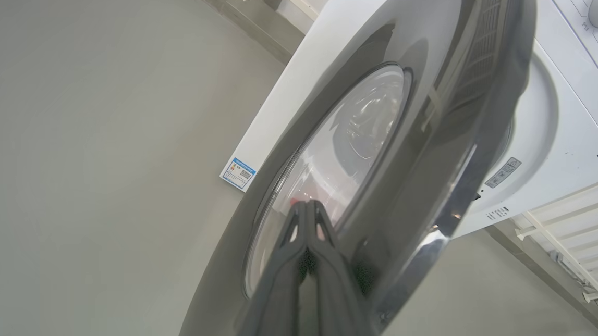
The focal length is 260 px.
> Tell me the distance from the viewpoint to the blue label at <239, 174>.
~0.638 m
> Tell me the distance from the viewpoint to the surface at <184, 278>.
~0.606 m
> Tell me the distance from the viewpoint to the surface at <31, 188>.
~0.522 m
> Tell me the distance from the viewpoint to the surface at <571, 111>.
~0.385 m
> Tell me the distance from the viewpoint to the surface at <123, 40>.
~0.865 m
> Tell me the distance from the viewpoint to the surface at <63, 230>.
~0.519 m
